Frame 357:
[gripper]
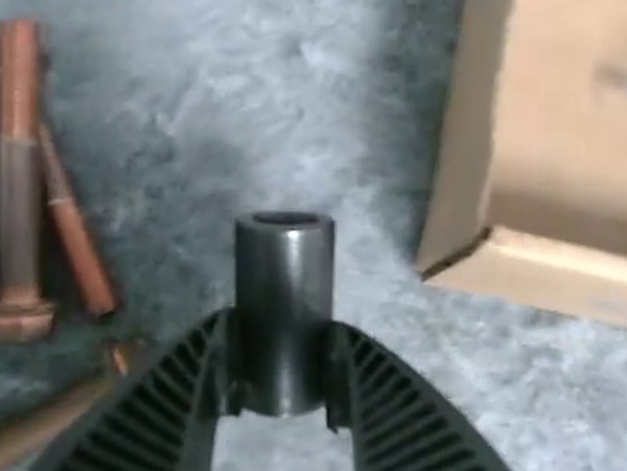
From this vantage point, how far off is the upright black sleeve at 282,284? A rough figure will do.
Looks like 122 mm.

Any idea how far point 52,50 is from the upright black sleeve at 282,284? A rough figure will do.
Just about 100 mm.

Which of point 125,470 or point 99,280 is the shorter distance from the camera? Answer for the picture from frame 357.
Point 125,470, I think.

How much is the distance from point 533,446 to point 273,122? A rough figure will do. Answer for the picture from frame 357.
Approximately 102 mm.

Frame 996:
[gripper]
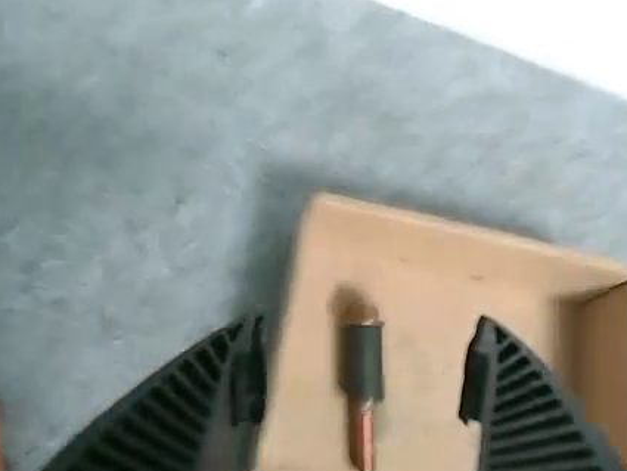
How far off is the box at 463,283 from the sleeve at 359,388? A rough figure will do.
Roughly 77 mm in a straight line.

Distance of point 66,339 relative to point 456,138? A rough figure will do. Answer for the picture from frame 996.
They're about 220 mm apart.

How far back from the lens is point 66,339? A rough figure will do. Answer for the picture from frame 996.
295 mm.

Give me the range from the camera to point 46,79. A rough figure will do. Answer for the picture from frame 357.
Close to 172 mm.

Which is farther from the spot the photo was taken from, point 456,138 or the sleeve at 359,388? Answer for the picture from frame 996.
I think point 456,138.

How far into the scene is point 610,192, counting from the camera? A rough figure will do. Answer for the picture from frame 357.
Approximately 173 mm.

